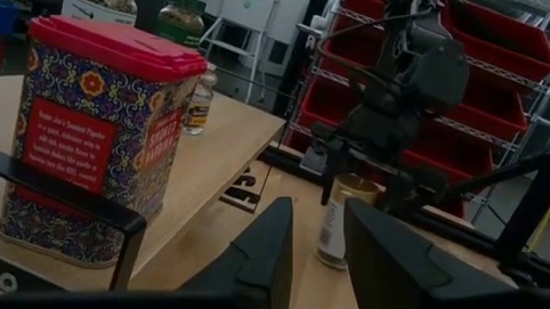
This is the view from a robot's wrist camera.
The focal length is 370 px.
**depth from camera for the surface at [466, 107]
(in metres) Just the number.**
1.920

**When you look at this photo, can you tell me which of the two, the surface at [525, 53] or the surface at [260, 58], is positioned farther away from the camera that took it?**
surface at [260, 58]

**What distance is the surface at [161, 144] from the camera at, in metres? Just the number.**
0.159

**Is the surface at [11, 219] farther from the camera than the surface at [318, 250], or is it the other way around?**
surface at [318, 250]

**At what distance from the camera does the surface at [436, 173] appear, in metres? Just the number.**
0.446

